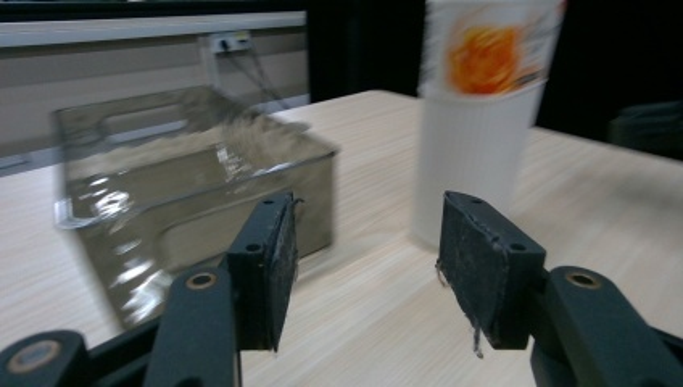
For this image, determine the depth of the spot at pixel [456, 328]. 21.6 centimeters
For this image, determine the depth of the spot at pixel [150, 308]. 21.5 centimeters
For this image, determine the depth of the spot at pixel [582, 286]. 6.1 centimeters
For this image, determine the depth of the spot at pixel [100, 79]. 127.5 centimeters
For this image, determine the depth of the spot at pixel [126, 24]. 99.7 centimeters
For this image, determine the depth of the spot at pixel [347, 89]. 142.3 centimeters
